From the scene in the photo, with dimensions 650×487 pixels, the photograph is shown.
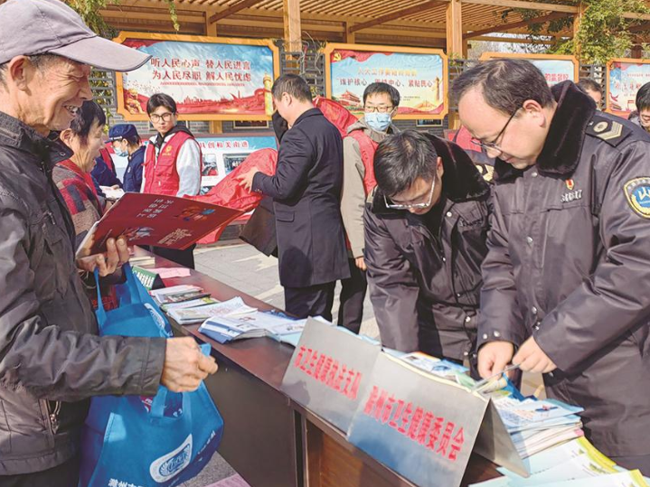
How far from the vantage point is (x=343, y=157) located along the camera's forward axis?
3.58m

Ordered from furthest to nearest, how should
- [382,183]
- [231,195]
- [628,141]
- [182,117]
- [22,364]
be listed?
[182,117] → [231,195] → [382,183] → [628,141] → [22,364]

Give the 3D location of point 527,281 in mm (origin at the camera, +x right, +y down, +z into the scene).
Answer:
(558, 104, 1645)

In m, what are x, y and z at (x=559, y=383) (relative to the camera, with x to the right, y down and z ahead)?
(0.64, 0.38, 1.64)

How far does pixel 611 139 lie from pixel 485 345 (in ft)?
2.24

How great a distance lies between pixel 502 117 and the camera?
1500 millimetres

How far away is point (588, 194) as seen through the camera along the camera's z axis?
148 cm

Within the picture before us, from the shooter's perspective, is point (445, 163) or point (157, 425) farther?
point (445, 163)

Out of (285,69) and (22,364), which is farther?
(285,69)

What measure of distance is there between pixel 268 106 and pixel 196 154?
457 centimetres

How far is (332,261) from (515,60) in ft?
6.96

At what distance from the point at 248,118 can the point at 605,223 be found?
7634mm

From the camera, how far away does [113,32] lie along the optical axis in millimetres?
7559

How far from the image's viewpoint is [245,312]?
2.73 meters

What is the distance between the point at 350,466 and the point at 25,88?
1227 mm

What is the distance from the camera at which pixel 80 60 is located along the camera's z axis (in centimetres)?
127

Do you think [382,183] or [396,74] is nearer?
[382,183]

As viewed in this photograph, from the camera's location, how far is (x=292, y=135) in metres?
3.31

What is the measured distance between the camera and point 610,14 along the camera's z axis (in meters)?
10.1

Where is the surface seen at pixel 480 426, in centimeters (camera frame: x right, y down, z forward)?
(31, 37, 122)

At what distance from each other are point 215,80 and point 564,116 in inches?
289

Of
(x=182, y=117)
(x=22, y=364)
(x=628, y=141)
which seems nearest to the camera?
(x=22, y=364)

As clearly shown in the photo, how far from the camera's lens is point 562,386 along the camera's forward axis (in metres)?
1.62
